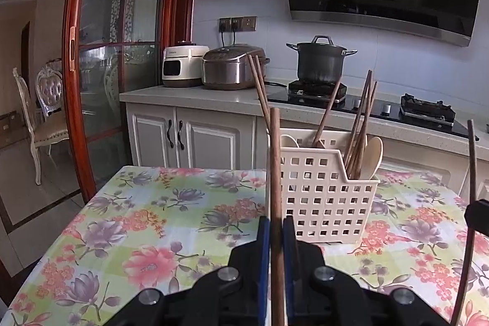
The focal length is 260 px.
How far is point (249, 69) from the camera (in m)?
1.147
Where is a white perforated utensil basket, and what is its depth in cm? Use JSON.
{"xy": [329, 207], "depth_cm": 32.9}
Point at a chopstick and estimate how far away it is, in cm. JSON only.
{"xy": [318, 134], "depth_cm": 36.2}
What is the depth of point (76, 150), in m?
1.020
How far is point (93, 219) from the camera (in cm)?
35.1
